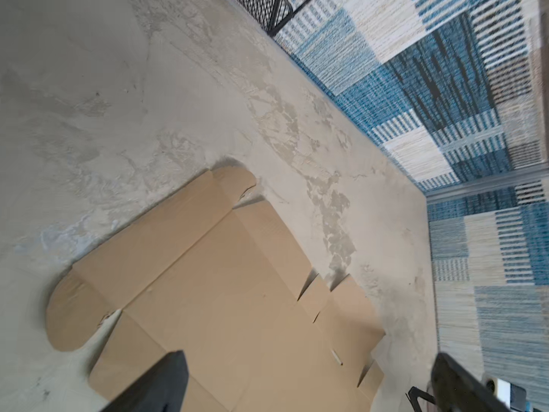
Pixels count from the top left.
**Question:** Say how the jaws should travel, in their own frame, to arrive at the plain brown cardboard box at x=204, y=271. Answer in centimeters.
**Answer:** left by 11.1; down by 7.8; forward by 15.6

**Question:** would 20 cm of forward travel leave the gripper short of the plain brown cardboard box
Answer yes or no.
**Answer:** no

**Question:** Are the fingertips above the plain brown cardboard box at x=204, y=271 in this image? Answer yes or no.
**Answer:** no

